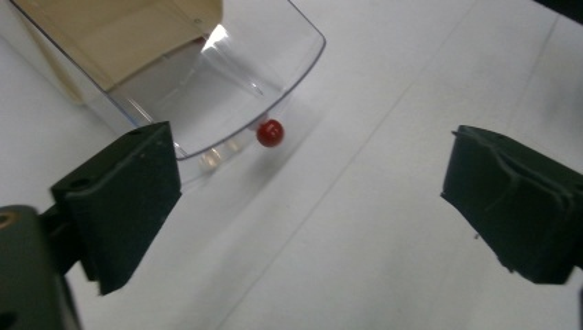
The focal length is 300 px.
How far is point column 307, row 160 located from the drawer at column 208, row 90?
Answer:
around 0.092 meters
Find the depth of point column 213, row 165.
Answer:
around 0.196 meters
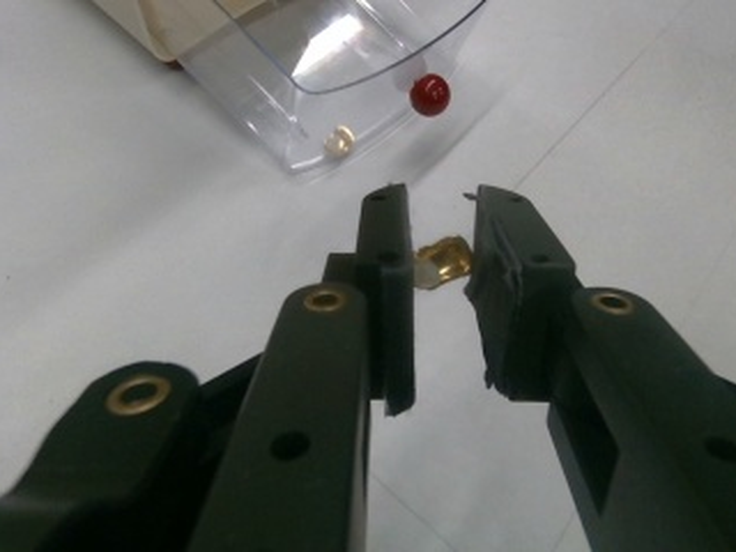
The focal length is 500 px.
How far is point column 721, row 127 located from the pale bead at column 339, row 139?
Answer:
around 0.205 meters
Find the depth of the pale bead at column 339, row 139.
Answer:
around 0.229 meters
